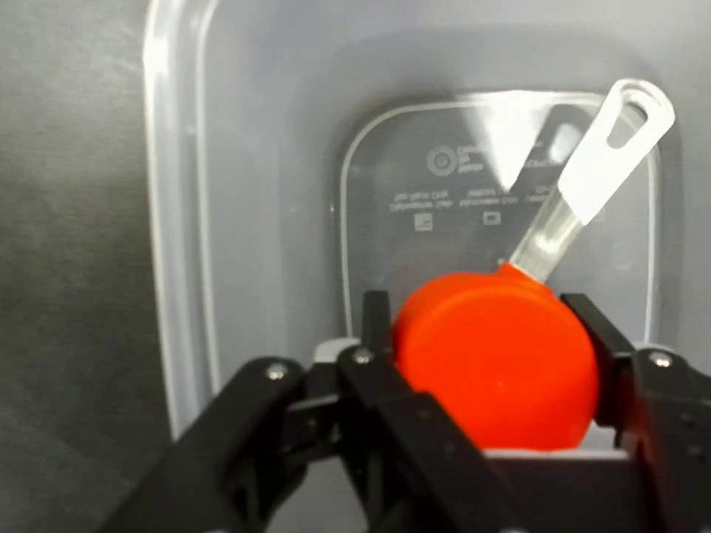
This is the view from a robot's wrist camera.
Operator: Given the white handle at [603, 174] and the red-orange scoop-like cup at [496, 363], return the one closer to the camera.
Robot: red-orange scoop-like cup
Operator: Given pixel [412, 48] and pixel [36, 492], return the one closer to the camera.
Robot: pixel [412, 48]
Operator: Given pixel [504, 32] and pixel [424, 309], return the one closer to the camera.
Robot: pixel [424, 309]
